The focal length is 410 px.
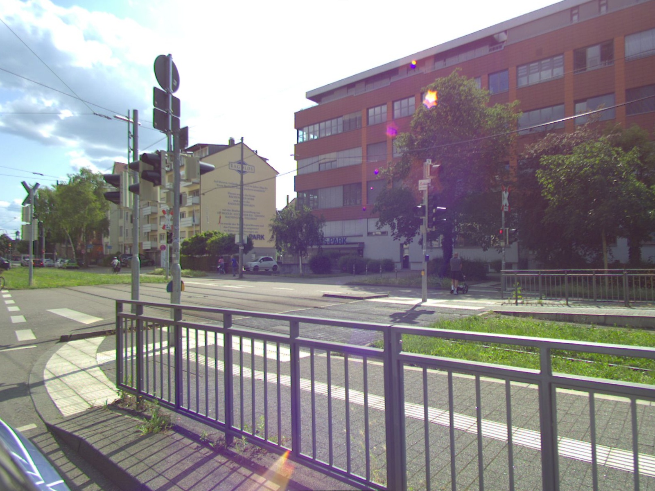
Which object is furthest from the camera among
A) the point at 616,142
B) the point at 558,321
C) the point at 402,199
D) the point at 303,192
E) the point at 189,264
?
the point at 303,192

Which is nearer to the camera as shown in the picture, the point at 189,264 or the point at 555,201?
the point at 555,201

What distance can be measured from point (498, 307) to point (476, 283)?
558 inches

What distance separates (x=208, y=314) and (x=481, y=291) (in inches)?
547

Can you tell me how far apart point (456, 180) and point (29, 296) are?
2285 centimetres

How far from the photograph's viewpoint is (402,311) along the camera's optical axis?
37.3ft

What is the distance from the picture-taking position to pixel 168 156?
6.93 metres

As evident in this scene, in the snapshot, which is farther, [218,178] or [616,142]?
[218,178]

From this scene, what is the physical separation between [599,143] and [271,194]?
51664 mm

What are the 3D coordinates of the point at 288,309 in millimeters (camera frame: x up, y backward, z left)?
(-1799, -11873, 1125)

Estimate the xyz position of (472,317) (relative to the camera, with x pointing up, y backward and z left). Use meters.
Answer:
(-1.68, -9.69, -3.49)

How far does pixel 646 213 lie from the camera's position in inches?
605

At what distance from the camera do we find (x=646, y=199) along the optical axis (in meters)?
15.2

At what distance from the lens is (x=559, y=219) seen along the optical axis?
62.8 feet

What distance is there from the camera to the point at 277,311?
1155 centimetres

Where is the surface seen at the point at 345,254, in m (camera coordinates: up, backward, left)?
(-1.00, -46.65, -2.13)

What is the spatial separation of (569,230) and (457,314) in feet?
47.8

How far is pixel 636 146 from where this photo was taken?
2093 centimetres

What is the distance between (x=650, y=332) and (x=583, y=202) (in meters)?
14.3

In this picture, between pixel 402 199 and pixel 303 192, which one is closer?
pixel 402 199

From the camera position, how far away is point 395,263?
44708 millimetres

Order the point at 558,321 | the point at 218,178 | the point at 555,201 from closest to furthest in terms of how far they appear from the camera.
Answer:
the point at 558,321, the point at 555,201, the point at 218,178

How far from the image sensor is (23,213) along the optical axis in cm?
2141
